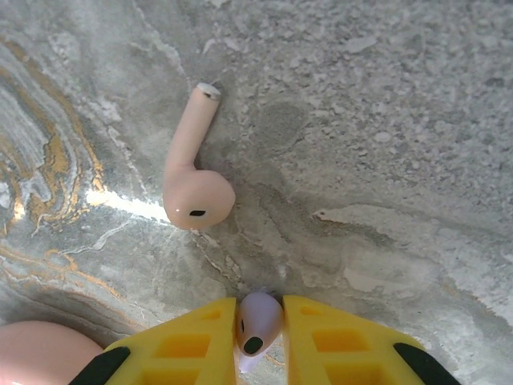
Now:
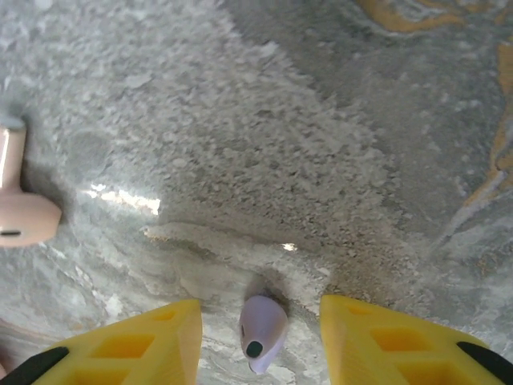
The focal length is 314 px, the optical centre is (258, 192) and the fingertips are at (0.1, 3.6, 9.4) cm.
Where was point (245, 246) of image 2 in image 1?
[429, 231]
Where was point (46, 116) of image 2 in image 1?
[241, 84]
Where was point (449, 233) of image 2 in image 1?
out of view
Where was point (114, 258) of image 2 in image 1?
[274, 246]
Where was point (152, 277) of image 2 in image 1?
[313, 266]
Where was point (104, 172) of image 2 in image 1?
[292, 148]
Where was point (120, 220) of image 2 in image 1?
[295, 202]
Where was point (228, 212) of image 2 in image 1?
[422, 192]
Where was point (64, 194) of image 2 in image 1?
[237, 173]
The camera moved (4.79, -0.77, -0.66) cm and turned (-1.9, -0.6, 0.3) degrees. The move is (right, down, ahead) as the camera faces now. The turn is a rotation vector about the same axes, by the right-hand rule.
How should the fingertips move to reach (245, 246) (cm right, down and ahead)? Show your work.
Same point in image 1: (429, 231)
Lens distortion: small
Without the rotation = (429, 231) rotated by (1.9, 0.6, -0.3) degrees = (433, 220)
Disparity in x = 433 - 245 = 188 px
Pixels from centre = 433 - 258 = 175 px
Depth = (focal length × move right - pixels from centre × move ahead) / disparity = (314 × 4.79 - 175 × (-0.66)) / 188 = (1504.06 - (-115.5)) / 188 = 1619.56 / 188 = 8.6 cm
Right of the camera = (x - centre x) × depth / focal length = (245 - 258) × 8.6 / 314 = -0.4 cm
Down from the camera = (y - centre y) × depth / focal length = (246 - 192) × 8.6 / 314 = 1.5 cm
Offset = (right, down, depth) - fingertips = (-0.4, 1.5, 8.6) - (0.1, 3.6, 9.4) = (-0.5, -2.1, -0.8) cm
Between the fingers? no
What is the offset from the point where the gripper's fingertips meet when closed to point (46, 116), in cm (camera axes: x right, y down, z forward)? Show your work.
Same point in image 1: (241, 84)
Lens distortion: small
Without the rotation = (241, 84) rotated by (1.9, 0.6, -0.3) degrees = (244, 72)
Disparity in x = 244 - 46 = 198 px
Pixels from centre = 244 - 258 = -14 px
Depth = (focal length × move right - pixels from centre × move ahead) / disparity = (314 × 4.79 - (-14) × (-0.66)) / 198 = (1504.06 - 9.24) / 198 = 1494.82 / 198 = 7.5 cm
Right of the camera = (x - centre x) × depth / focal length = (46 - 258) × 7.5 / 314 = -5.1 cm
Down from the camera = (y - centre y) × depth / focal length = (116 - 192) × 7.5 / 314 = -1.8 cm
Offset = (right, down, depth) - fingertips = (-5.1, -1.8, 7.5) - (0.1, 3.6, 9.4) = (-5.2, -5.4, -1.9) cm
Between the fingers? no
